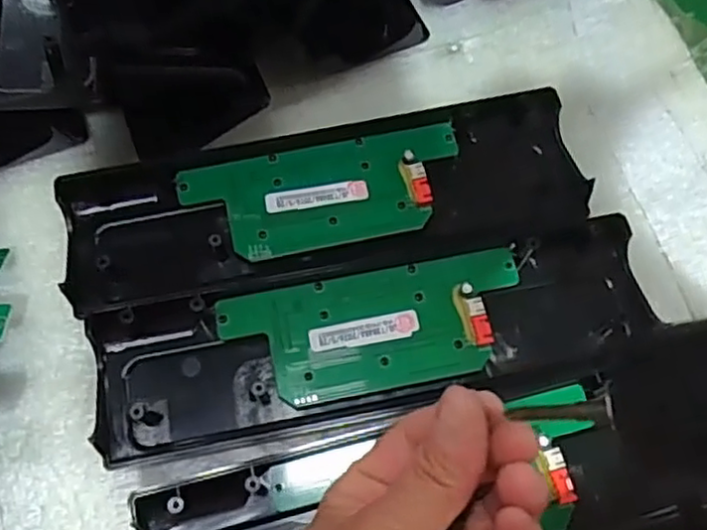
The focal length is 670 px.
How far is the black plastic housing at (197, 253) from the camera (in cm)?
32.5
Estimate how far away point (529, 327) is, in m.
0.29
